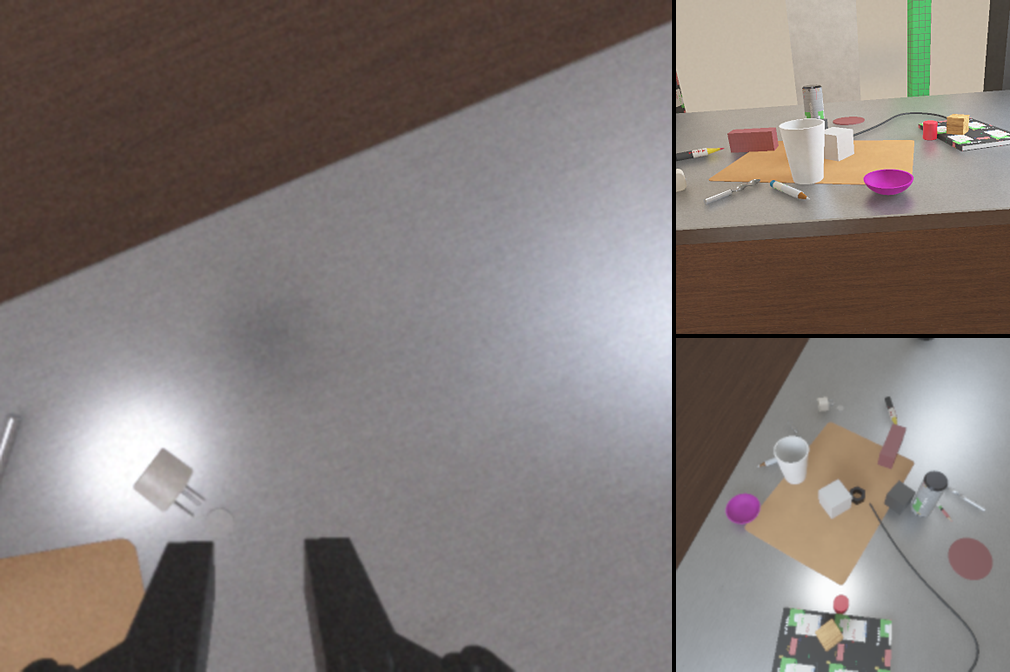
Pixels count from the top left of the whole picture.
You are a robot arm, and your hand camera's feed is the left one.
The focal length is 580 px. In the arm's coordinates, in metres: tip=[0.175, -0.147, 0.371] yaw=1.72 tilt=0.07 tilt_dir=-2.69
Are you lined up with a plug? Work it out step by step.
Plug: at (167, 482)
Where the gripper would land: (265, 384)
Offset right in the image: about -0.063 m
Offset up in the image: about -0.055 m
Image right, in the arm's axes = (cos(yaw), sin(yaw)) = (cos(1.72), sin(1.72)) = (-0.149, 0.989)
Image up, in the arm's axes = (-sin(yaw), cos(yaw)) = (-0.989, -0.149)
Move = offset right * image right + offset up * image up = -0.063 * (-0.149, 0.989) + (-0.055) * (-0.989, -0.149) = (0.064, -0.054) m
Target = tip + move = (0.175, -0.147) + (0.064, -0.054) = (0.239, -0.201) m
Distance to move = sqrt(0.064^2 + (-0.054)^2) = 0.084 m
Lined up (within 0.02 m)? 0.084 >= 0.02, so no
